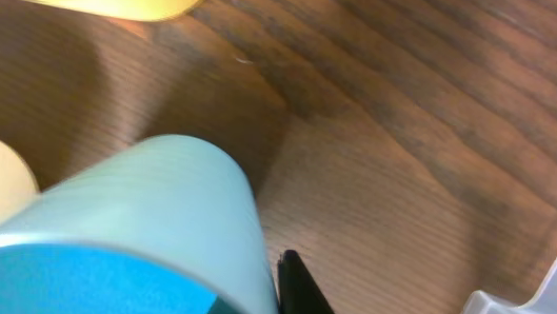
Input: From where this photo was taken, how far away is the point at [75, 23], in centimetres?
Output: 12.8 cm
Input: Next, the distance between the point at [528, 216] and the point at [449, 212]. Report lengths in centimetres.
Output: 3.5 cm
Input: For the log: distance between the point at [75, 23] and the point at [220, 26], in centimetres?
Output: 5.7 cm
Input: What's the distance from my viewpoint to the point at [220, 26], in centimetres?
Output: 13.1 cm
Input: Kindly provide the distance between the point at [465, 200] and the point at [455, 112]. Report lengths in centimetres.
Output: 3.8 cm
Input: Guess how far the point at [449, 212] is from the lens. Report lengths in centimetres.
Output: 15.0 cm
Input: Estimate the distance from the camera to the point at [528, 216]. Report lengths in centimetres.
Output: 15.2 cm
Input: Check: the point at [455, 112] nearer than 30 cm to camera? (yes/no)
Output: yes
